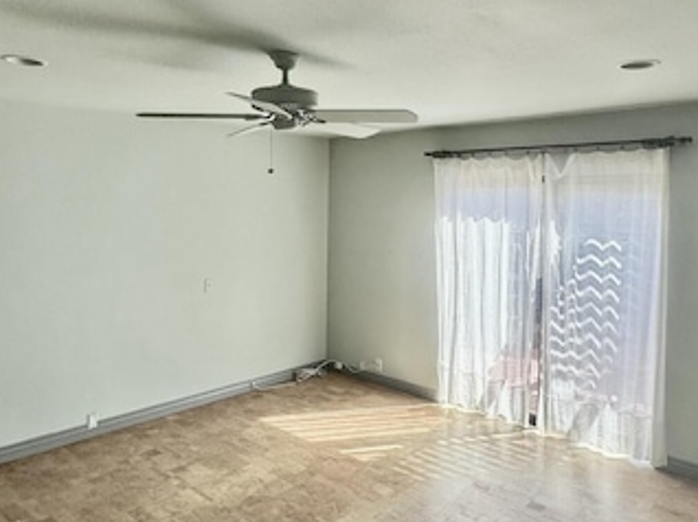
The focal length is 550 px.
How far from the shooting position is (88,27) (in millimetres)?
2125

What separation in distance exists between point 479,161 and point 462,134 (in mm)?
337

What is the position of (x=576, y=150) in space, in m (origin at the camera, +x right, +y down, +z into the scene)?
(1.61, -0.79, 3.73)

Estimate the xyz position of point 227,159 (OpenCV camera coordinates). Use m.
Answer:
(-1.02, -0.90, 4.80)

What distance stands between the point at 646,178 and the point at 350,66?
2.13 m

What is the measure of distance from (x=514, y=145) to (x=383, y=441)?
8.00 feet

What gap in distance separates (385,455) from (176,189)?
2.60 metres

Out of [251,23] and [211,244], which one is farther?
[211,244]

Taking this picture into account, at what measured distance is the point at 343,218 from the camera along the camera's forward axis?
5519 millimetres

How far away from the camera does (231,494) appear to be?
11.1 feet

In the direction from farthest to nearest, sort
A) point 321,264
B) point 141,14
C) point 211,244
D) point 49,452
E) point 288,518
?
point 321,264, point 211,244, point 49,452, point 288,518, point 141,14

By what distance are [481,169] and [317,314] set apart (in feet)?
7.71

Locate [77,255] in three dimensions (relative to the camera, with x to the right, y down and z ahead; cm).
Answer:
(-190, -6, 408)

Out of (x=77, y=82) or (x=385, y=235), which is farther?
(x=385, y=235)

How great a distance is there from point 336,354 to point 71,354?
2494mm

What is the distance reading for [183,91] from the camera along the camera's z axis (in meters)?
3.20

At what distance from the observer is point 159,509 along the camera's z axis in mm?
3241

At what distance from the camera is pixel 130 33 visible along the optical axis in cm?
219

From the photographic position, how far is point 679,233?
10.9 feet

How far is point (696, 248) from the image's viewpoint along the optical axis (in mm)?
3284

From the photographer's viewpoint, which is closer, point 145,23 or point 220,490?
point 145,23

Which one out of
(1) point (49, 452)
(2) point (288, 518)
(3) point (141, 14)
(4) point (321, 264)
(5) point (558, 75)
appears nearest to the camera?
(3) point (141, 14)

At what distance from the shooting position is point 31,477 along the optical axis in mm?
3658
